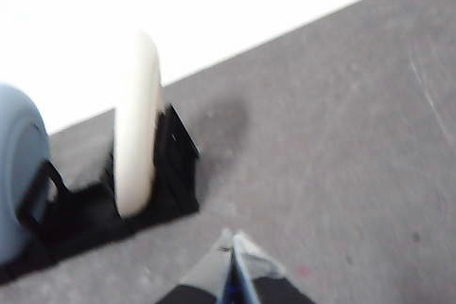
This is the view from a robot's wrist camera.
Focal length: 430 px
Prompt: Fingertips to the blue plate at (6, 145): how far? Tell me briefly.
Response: approx 36.8 cm

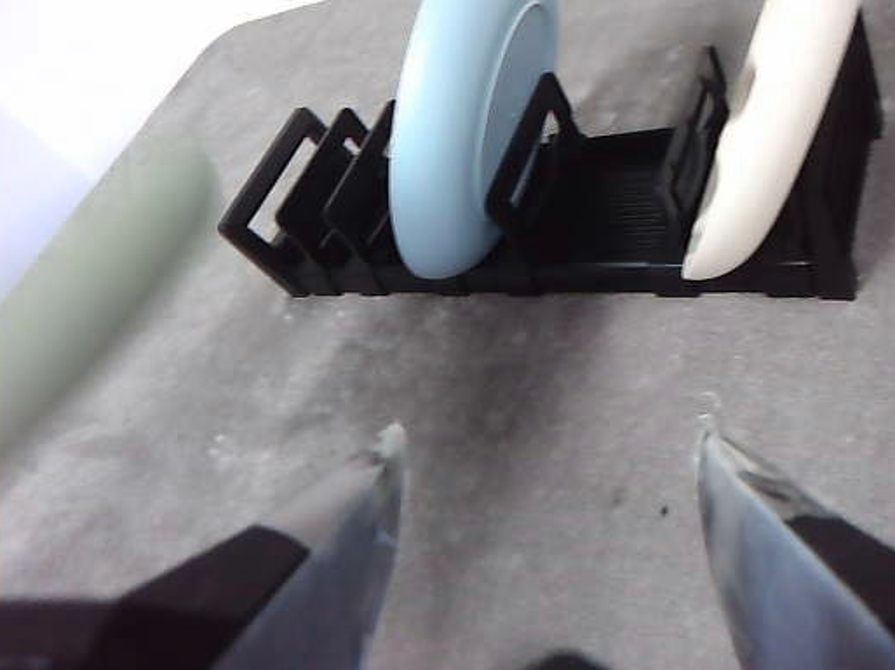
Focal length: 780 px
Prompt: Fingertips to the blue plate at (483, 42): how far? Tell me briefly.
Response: approx 26.4 cm

